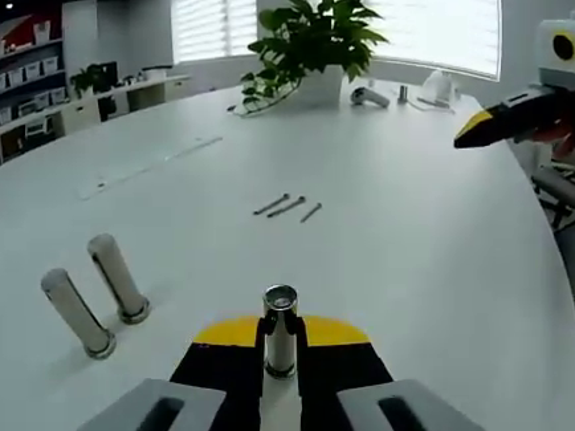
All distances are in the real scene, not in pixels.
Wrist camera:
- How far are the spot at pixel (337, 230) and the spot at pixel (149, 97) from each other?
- 140.0in
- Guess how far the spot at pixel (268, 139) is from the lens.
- 19.9in
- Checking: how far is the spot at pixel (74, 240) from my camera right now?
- 9.4in
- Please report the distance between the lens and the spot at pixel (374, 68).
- 83.0in
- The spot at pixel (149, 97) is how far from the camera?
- 117.0in
